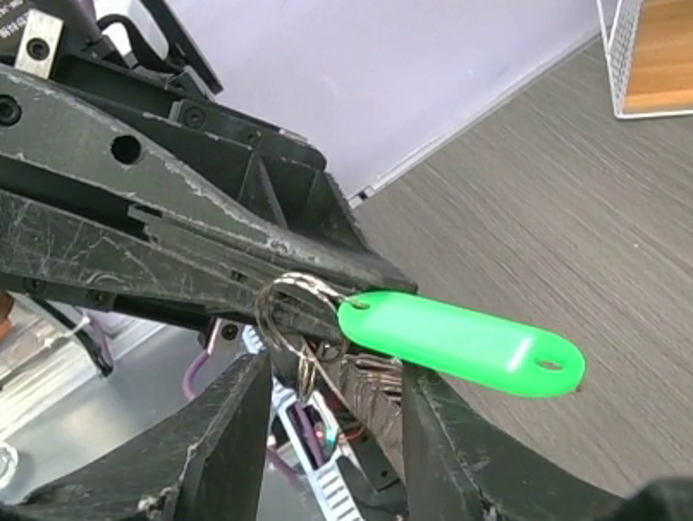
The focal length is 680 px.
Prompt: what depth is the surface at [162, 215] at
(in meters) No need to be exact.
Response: 0.17

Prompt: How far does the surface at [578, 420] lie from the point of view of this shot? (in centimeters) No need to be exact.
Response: 52

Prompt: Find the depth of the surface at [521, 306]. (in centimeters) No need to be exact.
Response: 61

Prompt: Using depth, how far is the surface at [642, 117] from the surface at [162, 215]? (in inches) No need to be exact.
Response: 25

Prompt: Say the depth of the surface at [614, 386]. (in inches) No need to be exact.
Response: 21

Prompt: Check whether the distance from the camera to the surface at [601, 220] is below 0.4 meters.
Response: no

